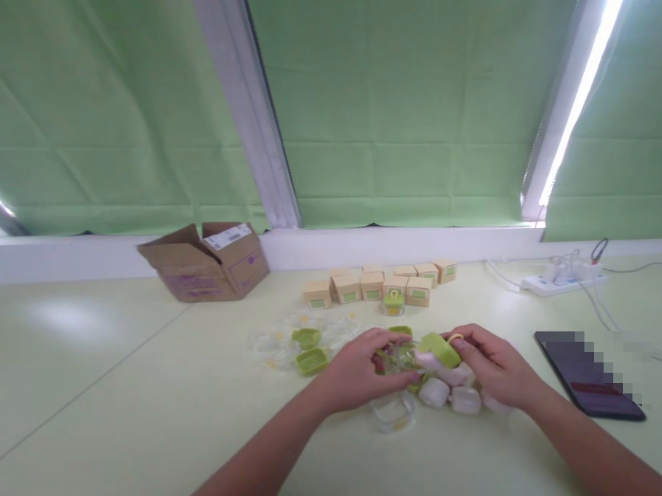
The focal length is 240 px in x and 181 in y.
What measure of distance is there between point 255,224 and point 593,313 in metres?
0.91

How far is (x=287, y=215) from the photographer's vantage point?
30.40 inches

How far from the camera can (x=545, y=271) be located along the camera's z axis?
48.2cm

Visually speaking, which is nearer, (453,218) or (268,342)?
(268,342)

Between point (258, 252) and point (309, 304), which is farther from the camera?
point (258, 252)

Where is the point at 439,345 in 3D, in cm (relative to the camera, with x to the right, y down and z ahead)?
(11.6, 14.2, 23.7)

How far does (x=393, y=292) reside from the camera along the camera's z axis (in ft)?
1.57

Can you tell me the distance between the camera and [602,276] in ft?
1.47

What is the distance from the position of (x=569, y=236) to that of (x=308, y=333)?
0.79m

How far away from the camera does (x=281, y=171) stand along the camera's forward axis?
709 mm

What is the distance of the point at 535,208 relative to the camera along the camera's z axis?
621 mm

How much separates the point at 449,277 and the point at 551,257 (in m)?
0.41

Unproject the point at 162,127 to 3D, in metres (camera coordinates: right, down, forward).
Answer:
(-0.414, -0.410, 0.780)

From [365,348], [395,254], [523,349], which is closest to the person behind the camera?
[365,348]

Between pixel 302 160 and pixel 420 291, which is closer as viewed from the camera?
pixel 420 291

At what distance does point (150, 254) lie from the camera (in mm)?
602

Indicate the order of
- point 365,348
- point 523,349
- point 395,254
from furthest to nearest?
point 395,254 → point 523,349 → point 365,348

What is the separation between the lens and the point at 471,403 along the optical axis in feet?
0.83

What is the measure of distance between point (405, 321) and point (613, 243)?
70.0cm

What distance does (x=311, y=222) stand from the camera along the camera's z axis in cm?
81.7

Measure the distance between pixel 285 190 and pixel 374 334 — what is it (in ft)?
1.92

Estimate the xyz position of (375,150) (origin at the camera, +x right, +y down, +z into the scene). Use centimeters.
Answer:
(12.7, -36.6, 69.0)

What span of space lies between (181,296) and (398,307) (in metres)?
0.52
